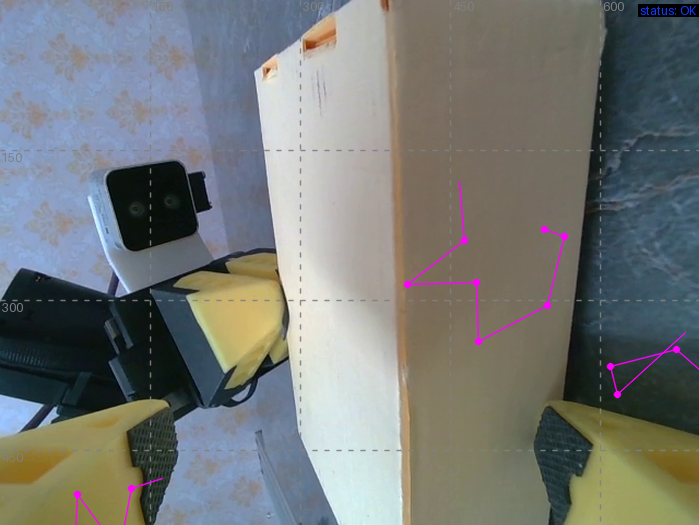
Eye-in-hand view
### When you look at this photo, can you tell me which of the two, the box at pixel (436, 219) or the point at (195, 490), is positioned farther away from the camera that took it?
the point at (195, 490)

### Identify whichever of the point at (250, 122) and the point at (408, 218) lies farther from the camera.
the point at (250, 122)

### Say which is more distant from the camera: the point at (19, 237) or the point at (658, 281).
the point at (19, 237)

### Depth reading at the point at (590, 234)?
8.7 cm

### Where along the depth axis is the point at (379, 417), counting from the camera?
8.9 cm

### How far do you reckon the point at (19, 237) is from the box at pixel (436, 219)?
66.9 cm

